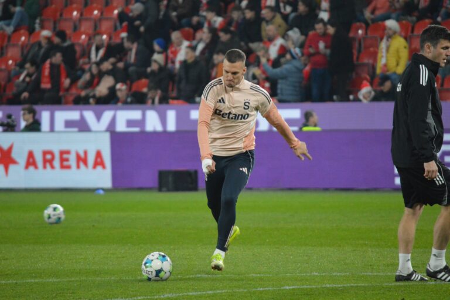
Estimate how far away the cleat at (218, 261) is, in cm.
3645.0
